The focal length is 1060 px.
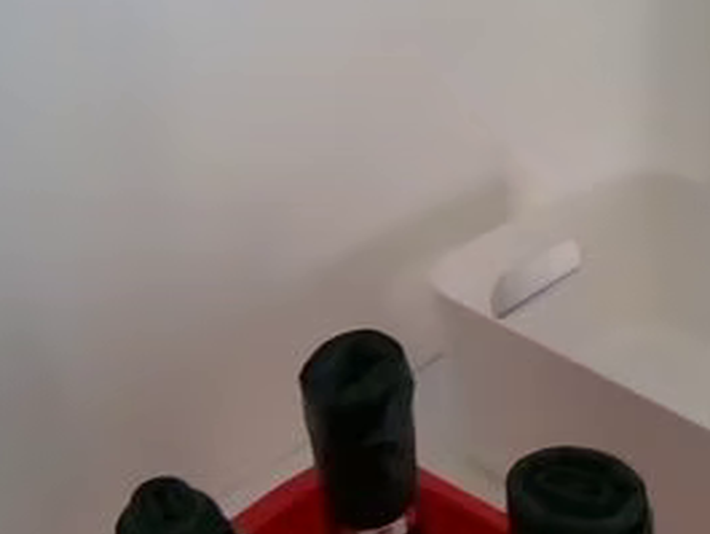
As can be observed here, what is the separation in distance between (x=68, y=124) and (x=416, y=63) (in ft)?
0.69

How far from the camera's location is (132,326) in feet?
1.70

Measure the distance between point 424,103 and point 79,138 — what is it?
21.5cm

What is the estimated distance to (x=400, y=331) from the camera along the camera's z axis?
2.161ft

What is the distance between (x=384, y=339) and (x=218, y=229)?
150mm

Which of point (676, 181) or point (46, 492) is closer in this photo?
point (46, 492)

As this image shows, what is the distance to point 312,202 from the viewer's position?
57.4cm

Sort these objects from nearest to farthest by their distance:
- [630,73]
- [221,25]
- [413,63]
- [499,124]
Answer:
[221,25]
[413,63]
[499,124]
[630,73]

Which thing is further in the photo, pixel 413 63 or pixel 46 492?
pixel 413 63

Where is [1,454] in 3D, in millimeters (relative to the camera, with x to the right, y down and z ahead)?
(-161, 86, 490)

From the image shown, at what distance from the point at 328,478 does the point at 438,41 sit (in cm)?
28.6

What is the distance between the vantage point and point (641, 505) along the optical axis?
32.8cm

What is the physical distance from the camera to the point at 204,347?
555 mm

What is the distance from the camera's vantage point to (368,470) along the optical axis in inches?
15.93

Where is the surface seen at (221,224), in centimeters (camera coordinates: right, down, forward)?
(-6.6, -2.1, 53.7)

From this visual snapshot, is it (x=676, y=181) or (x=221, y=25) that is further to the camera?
(x=676, y=181)

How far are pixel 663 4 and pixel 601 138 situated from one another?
0.341ft

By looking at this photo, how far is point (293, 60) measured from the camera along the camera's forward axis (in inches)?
21.05

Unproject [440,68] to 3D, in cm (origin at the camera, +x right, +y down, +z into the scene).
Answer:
(5.0, -11.3, 60.7)

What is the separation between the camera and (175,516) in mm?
347

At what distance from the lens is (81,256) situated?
0.49 m

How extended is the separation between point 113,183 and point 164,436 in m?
0.14

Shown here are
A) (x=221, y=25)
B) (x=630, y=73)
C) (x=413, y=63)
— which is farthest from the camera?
(x=630, y=73)
